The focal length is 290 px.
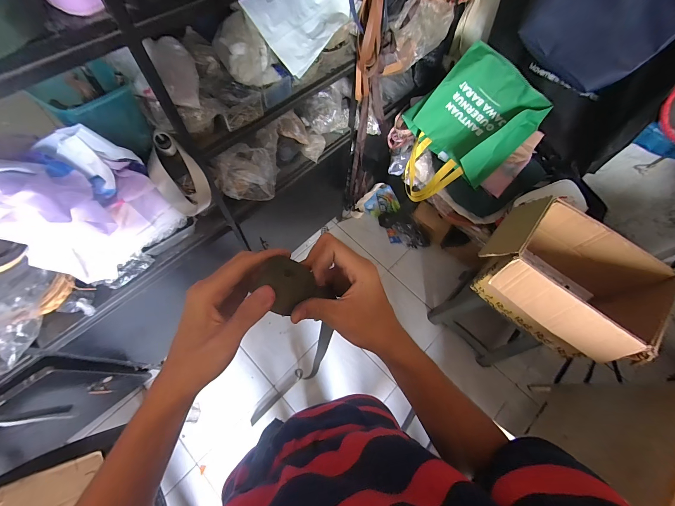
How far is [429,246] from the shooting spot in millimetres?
1551

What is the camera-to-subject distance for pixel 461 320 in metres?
1.367

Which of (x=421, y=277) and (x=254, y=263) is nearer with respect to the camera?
(x=254, y=263)

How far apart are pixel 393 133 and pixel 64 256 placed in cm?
114.8

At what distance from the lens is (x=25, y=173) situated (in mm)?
482

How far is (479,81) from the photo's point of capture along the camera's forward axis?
3.291ft

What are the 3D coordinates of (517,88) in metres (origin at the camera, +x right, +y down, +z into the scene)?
(0.604, -0.552, 0.967)

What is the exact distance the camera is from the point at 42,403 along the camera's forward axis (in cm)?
87.3

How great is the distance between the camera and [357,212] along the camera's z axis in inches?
65.57

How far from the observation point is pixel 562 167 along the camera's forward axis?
1070mm

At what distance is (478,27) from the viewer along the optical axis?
3.403ft

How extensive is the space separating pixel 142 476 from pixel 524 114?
129.0cm

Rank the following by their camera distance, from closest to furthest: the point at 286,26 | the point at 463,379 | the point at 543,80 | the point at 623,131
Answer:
the point at 286,26 → the point at 623,131 → the point at 543,80 → the point at 463,379

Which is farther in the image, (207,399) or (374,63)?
(207,399)

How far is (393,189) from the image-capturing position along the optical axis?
157.3cm

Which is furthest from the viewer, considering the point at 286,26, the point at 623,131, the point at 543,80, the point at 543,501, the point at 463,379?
the point at 463,379

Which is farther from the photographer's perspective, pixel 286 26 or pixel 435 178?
pixel 435 178

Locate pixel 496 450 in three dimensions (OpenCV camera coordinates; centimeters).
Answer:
(17.1, 21.2, 30.9)

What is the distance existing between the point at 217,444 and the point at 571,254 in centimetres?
152.4

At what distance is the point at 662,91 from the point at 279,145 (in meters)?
0.990

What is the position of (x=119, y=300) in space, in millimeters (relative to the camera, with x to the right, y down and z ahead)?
(-603, 132, 799)

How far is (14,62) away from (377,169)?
1356 mm

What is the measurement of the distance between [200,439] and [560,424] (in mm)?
1393
